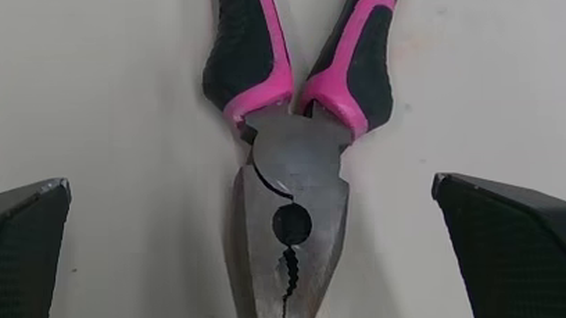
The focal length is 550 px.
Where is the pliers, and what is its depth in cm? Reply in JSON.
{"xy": [290, 193], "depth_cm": 13.3}
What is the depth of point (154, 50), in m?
0.160
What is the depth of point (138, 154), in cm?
14.7
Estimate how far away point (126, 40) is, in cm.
16.0
